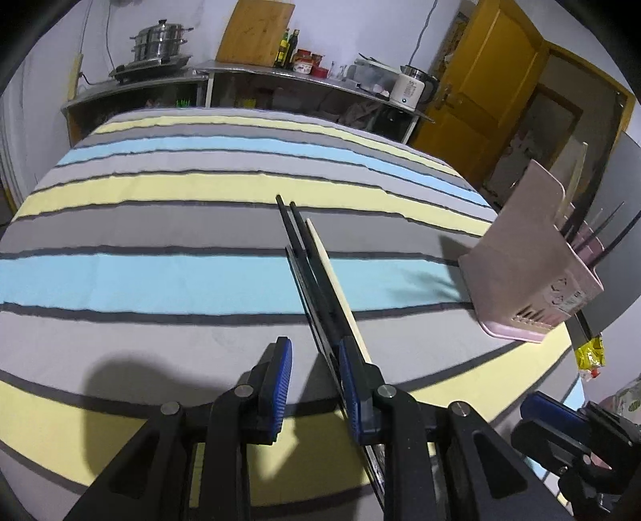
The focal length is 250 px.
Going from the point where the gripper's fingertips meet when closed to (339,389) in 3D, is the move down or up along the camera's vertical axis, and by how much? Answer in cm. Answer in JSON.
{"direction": "down", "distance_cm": 2.3}

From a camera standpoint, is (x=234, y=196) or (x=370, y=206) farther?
(x=370, y=206)

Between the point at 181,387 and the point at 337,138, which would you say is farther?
the point at 337,138

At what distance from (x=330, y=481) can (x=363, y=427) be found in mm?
59

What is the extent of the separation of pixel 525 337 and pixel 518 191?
5.93 inches

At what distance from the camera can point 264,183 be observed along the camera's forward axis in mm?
212

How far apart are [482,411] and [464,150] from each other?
1.774m

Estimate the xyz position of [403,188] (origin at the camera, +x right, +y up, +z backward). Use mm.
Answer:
(112, 119, -292)

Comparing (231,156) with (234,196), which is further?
(231,156)

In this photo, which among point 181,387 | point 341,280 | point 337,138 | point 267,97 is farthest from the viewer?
point 267,97

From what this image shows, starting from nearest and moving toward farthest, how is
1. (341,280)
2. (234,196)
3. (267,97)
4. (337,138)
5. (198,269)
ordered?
(198,269)
(341,280)
(234,196)
(337,138)
(267,97)

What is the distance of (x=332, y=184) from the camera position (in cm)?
24.3

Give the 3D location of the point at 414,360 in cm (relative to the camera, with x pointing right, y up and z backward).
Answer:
(6.2, -5.1, -14.4)

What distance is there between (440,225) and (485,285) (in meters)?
0.102

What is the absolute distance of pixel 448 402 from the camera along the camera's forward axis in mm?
130

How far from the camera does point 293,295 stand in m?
0.150

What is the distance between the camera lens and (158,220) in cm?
15.3

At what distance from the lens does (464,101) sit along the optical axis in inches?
38.42

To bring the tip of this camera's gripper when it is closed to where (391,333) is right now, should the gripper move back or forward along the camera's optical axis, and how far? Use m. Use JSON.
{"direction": "forward", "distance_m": 0.021}

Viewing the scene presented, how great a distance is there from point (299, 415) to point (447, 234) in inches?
9.80

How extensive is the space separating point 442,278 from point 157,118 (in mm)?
457

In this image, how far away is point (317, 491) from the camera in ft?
0.279

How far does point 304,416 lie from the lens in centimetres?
10.9

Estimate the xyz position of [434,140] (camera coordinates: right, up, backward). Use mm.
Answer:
(717, 857, -1207)

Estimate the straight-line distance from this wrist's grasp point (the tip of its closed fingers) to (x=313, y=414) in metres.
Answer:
0.038

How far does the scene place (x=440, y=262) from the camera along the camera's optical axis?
21.7 cm

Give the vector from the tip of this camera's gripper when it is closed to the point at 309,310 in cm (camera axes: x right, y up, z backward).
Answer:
(-0.5, 1.7, -1.6)
